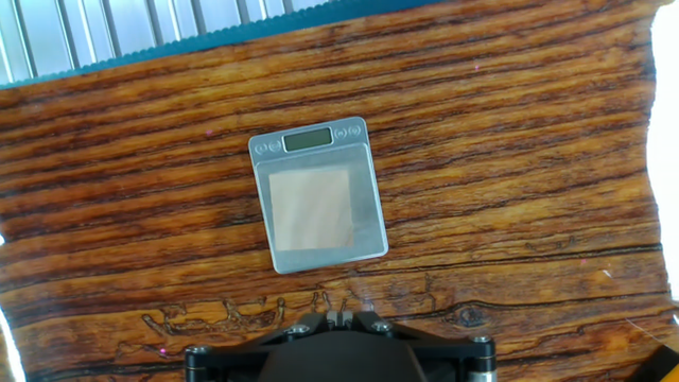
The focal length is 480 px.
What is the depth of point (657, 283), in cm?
43.8
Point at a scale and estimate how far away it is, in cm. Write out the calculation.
Location: (312, 159)
Edge pixels: (305, 126), (332, 265)
Size in pixels = sqrt((332 - 305)^2 + (265 - 126)^2) = 142 px
Physical size: about 12.6 cm
Depth = focal length * physical size / size in pixels = 480 * 12.6 / 142 = 42.6 cm
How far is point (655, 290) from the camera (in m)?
0.439
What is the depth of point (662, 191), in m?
0.430
